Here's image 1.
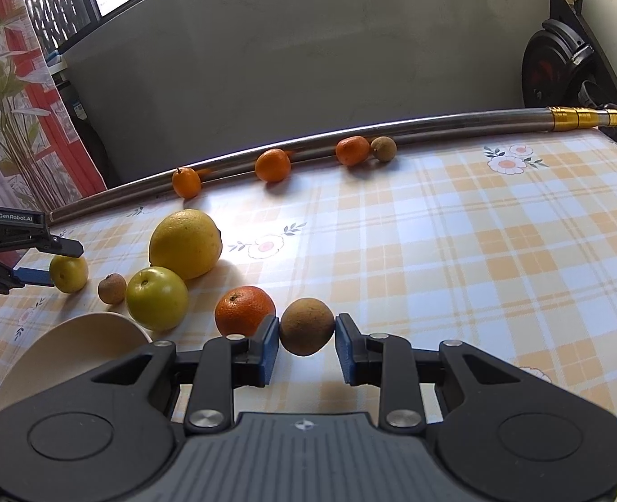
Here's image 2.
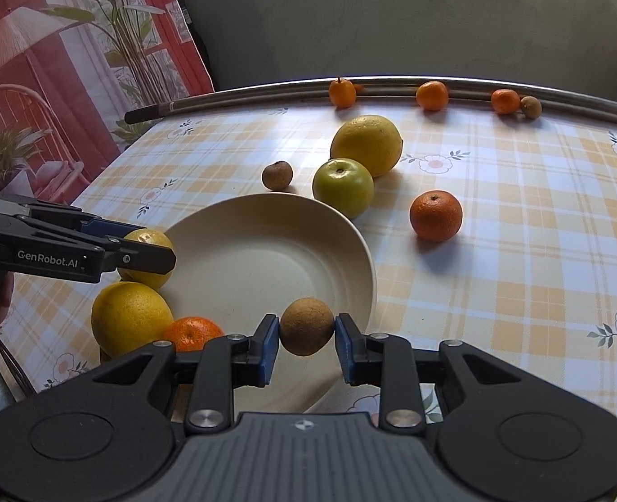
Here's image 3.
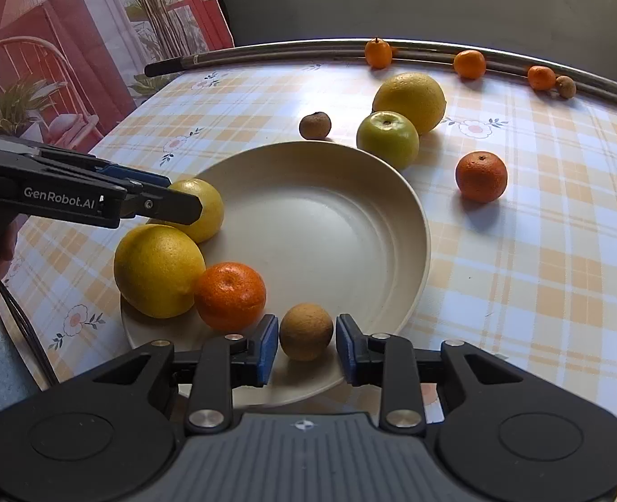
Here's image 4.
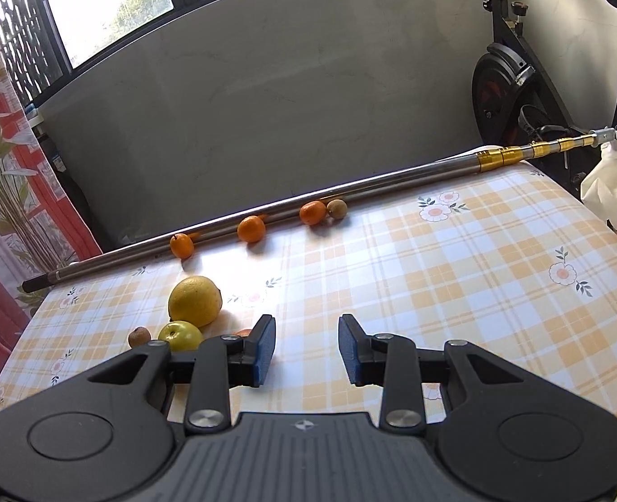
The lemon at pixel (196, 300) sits 32.2 cm from the camera.
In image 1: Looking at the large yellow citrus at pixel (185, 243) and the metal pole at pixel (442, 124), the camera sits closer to the large yellow citrus.
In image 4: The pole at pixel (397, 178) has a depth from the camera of 43.5 cm.
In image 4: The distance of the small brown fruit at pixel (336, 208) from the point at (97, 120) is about 144.1 cm.
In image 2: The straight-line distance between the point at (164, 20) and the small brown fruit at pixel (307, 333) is 102.2 cm.
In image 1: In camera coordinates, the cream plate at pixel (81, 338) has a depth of 21.3 cm.
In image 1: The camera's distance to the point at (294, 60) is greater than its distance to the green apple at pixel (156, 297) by 92.7 cm.
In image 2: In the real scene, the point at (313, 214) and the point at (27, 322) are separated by 33.6 cm, point to point.
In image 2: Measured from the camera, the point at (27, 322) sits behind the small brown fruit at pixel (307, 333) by 14.9 cm.
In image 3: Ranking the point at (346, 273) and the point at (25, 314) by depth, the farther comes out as the point at (25, 314).
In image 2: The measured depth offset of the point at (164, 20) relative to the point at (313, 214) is 50.2 cm.
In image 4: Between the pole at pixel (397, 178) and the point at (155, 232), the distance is 150.8 cm.
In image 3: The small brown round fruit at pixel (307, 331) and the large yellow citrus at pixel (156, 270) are 9.1 cm apart.
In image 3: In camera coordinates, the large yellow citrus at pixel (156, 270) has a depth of 16.4 cm.
